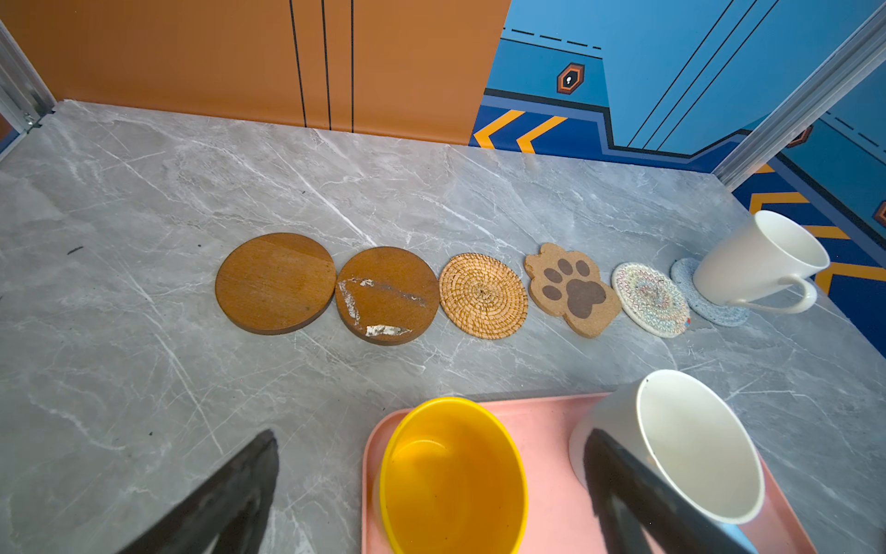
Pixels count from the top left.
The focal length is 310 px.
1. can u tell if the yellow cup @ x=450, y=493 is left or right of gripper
Right.
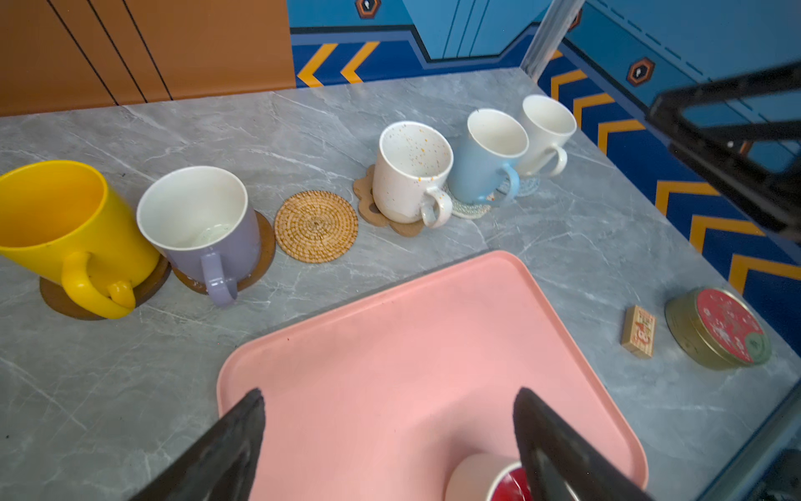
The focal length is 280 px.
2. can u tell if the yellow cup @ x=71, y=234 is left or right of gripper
Left.
